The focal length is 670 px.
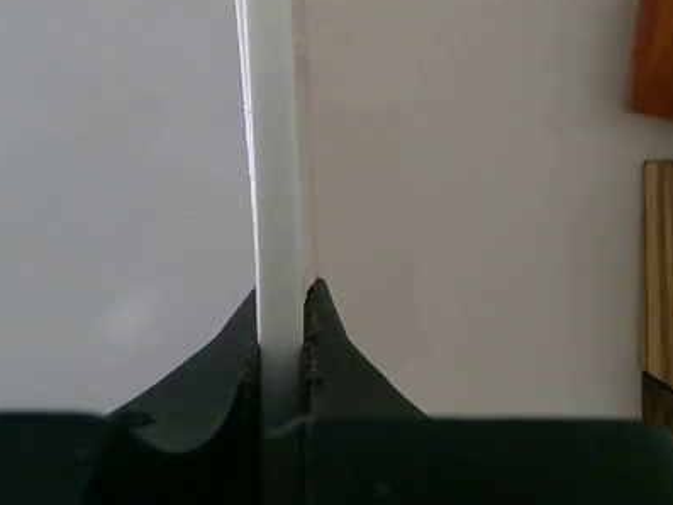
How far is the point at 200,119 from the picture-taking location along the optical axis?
35.6 cm

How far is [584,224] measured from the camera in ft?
0.723

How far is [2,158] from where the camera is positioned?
1.176 ft

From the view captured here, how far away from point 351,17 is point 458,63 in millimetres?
38

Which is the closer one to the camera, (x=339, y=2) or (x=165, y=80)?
(x=339, y=2)

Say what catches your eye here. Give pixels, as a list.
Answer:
- white tray (268, 92)

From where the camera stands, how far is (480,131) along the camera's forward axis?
21.9 cm

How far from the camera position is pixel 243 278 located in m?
0.416

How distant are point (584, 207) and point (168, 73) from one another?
0.220 metres

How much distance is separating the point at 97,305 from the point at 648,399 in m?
0.311

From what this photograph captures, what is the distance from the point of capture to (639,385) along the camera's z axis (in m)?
0.225

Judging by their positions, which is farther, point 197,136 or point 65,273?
point 65,273

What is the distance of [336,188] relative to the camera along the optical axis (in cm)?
22.3

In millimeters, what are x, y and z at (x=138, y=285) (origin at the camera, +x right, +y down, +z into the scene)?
(-122, 20, 407)

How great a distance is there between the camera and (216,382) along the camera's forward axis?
8.9 cm

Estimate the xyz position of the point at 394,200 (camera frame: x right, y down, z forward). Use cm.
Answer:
(1.9, -1.7, 22.2)

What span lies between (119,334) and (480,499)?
1.365 feet

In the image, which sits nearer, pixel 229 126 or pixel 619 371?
pixel 619 371
